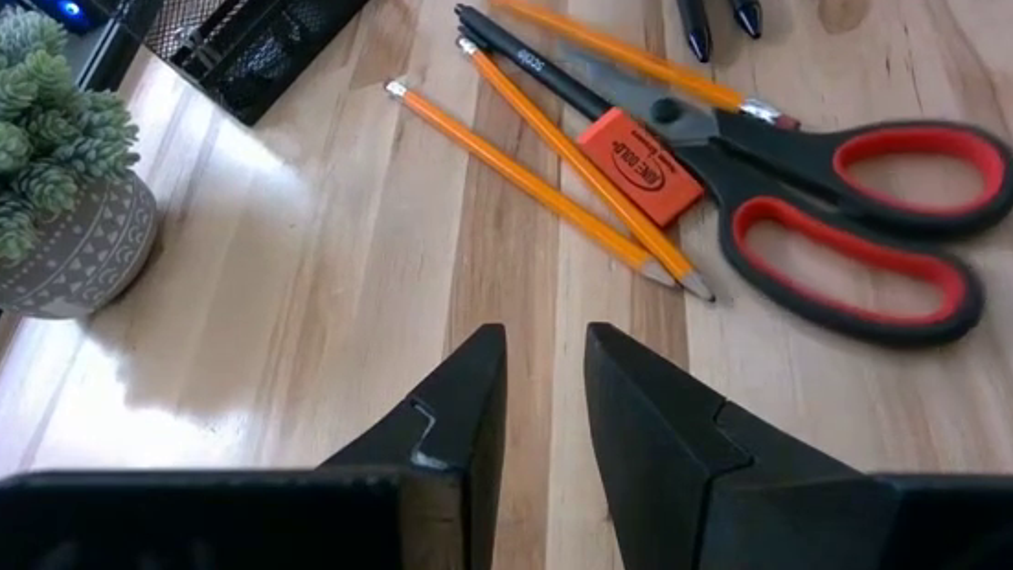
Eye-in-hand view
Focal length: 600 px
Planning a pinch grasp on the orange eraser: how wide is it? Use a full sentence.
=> The orange eraser has a width of 21 millimeters.
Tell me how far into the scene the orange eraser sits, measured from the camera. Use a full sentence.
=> The camera's distance to the orange eraser comes out to 214 millimeters.
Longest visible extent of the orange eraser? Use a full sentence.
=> The object referred to as the orange eraser is roughly 47 millimeters long.
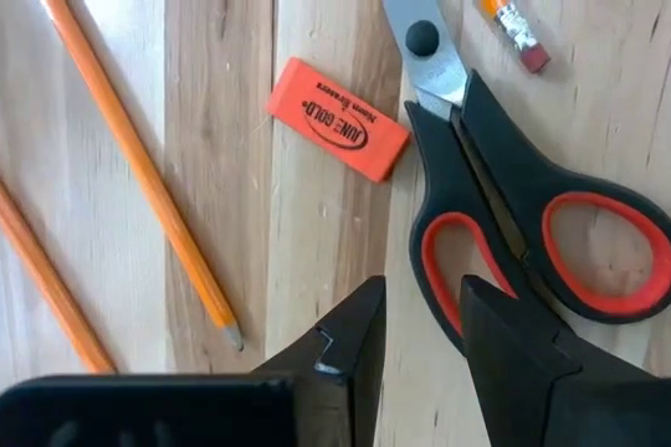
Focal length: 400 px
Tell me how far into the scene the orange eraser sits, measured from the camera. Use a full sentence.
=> The camera's distance to the orange eraser comes out to 129 millimeters.
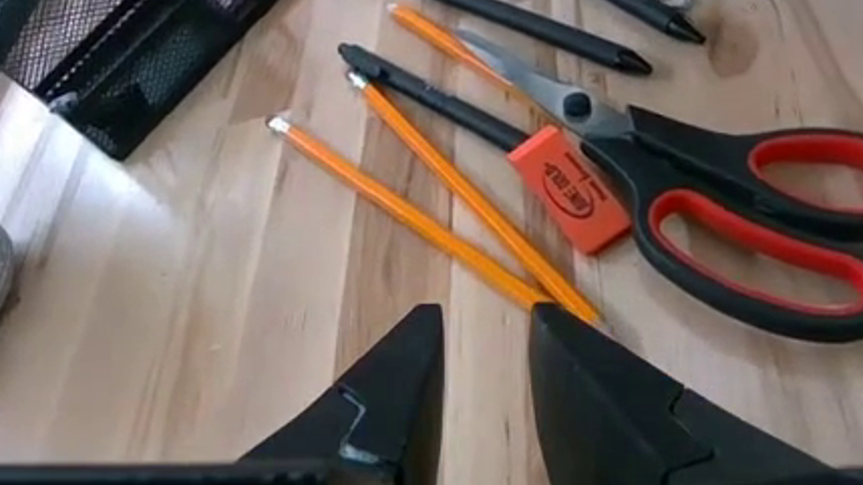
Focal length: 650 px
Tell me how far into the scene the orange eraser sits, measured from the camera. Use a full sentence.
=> The camera's distance to the orange eraser comes out to 226 millimeters.
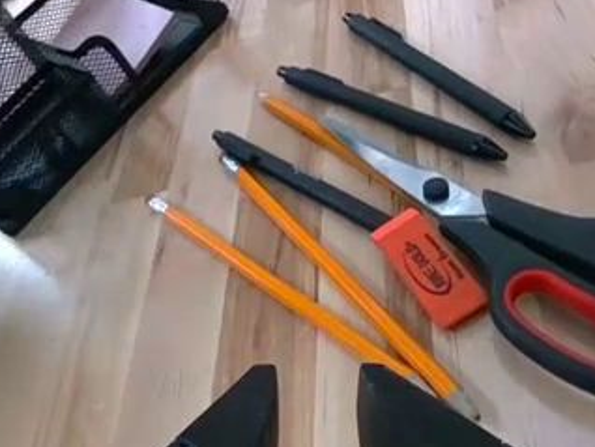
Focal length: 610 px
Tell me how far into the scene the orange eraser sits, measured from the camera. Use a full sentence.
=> The camera's distance to the orange eraser comes out to 225 millimeters.
